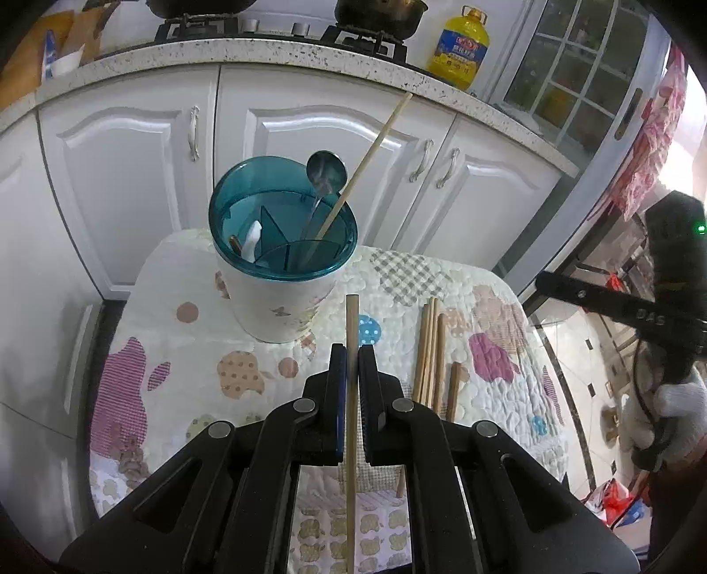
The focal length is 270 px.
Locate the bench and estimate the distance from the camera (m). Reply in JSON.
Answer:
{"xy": [186, 339], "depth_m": 0.238}

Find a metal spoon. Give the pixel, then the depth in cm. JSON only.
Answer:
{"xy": [325, 175], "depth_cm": 22.3}

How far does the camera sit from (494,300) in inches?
16.01

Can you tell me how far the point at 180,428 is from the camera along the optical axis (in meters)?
0.182

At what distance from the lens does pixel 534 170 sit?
1.823 feet

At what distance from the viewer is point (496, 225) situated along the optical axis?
0.718 m

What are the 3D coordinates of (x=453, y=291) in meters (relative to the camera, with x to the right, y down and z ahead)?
(0.156, 0.004, 0.389)

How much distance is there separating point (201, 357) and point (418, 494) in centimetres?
24.6

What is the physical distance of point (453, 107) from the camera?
0.395m

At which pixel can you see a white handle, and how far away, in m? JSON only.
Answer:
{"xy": [251, 242], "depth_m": 0.160}

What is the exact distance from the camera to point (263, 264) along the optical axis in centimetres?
22.4

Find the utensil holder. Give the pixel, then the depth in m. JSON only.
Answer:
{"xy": [283, 283], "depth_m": 0.179}

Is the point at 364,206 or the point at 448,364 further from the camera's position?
the point at 364,206

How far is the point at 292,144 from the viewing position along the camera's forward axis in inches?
17.31

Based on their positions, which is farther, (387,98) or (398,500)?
(387,98)

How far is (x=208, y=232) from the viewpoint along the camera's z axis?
33.5cm

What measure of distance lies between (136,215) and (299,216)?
0.486 m

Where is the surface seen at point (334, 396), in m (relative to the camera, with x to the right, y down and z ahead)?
(-0.005, 0.036, 0.085)

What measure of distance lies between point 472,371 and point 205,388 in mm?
302

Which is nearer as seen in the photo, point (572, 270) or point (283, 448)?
point (283, 448)

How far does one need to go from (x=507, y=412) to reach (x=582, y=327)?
6.052ft
